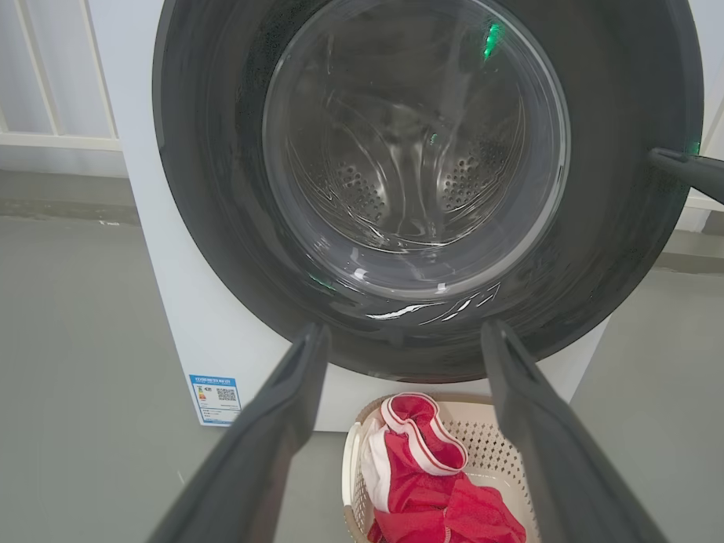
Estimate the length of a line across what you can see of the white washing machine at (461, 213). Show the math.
True span: about 55.4 cm
Endpoints: (139, 213), (679, 213)
Apparent span = 679 - 139 = 540 px
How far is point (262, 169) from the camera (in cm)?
40.5
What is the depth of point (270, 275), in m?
0.431
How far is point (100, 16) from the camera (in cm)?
32.0
